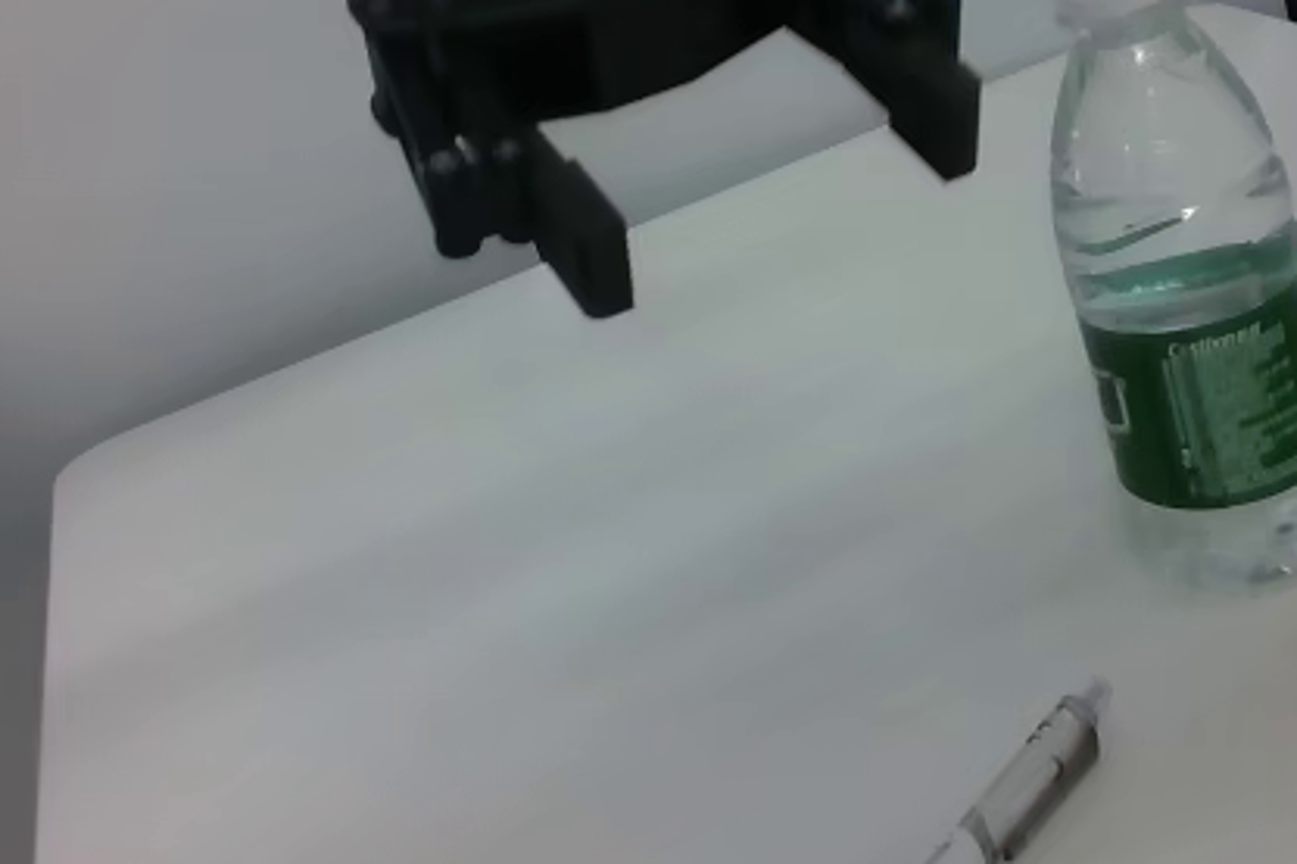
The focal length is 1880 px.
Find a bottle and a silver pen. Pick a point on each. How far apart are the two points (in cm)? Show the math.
Bottle: at (1173, 198), depth ~ 46.3 cm
Silver pen: at (1061, 750), depth ~ 45.4 cm
Offset across the image ~ 13.6 cm
Depth offset = 46.3 - 45.4 = 0.9 cm
Straight-line distance = sqrt(offset across the image**2 + depth offset**2) = sqrt(13.6**2 + 0.9**2) = 13.6 cm
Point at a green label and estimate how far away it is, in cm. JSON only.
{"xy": [1214, 407], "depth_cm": 47.5}
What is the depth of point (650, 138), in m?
0.90
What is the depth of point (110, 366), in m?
0.85
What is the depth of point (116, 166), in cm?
81.9
